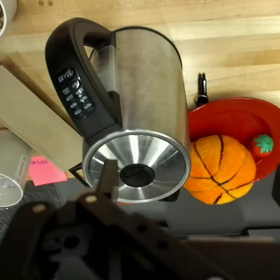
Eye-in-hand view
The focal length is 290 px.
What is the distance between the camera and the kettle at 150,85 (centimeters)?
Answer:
Around 32 cm
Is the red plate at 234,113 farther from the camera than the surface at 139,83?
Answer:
Yes
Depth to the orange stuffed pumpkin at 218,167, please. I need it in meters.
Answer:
Around 0.50 m
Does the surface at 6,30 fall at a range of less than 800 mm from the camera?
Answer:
Yes
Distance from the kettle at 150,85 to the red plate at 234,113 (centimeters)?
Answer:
Around 27 cm
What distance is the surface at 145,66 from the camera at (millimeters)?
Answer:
Around 346 mm
